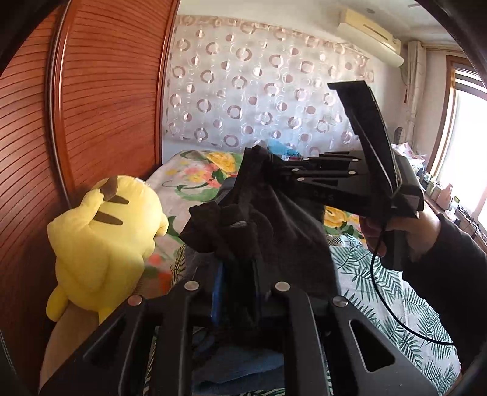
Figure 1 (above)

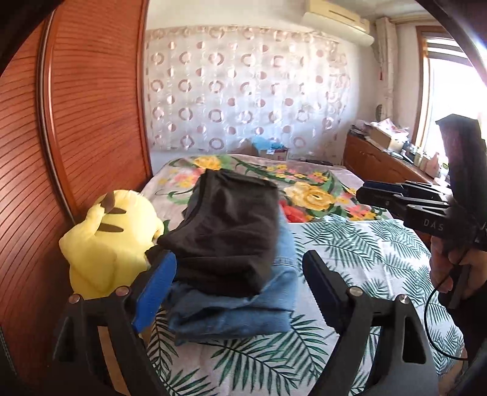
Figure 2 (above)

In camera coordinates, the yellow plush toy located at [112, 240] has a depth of 15.8 inches.
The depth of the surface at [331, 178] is 49.0 inches.
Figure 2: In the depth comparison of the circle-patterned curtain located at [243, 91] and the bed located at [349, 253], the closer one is the bed.
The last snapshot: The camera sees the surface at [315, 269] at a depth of 3.7 inches.
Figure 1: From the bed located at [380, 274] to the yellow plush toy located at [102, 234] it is 23.2 inches.
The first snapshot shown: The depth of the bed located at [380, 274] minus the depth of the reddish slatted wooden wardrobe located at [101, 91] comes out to -4.5 inches.
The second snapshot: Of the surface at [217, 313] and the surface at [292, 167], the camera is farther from the surface at [292, 167].
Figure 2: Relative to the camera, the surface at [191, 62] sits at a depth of 56.5 inches.
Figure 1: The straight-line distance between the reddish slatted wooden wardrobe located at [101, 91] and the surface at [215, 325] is 27.5 inches.
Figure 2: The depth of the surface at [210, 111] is 68.6 inches.
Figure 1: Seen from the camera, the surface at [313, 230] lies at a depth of 7.2 inches.
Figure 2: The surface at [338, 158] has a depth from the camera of 78.9 inches.
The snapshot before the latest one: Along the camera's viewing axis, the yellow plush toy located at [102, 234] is 12.8 inches out.
